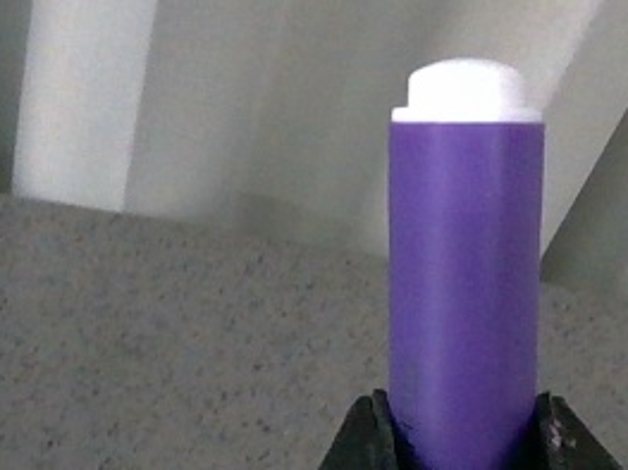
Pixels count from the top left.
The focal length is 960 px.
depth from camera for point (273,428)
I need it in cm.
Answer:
33.6 cm
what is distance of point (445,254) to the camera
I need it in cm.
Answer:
8.6 cm
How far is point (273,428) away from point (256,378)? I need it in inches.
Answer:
0.9 in
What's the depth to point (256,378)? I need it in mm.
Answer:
352 mm
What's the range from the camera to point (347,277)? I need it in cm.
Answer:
41.4 cm
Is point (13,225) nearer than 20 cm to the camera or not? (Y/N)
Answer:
N
